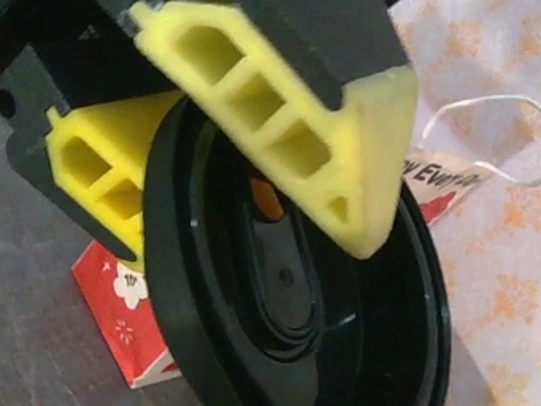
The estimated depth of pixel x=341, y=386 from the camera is 0.146 m.
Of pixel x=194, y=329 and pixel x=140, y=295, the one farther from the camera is pixel x=140, y=295.
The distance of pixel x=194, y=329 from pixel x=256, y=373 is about 0.013 m.
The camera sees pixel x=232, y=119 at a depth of 0.115 m.
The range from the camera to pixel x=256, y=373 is 0.100 m.
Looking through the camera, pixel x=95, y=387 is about 0.439 m away.
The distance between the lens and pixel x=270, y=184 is 0.146 m.
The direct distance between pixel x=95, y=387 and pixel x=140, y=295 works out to 0.072 m.
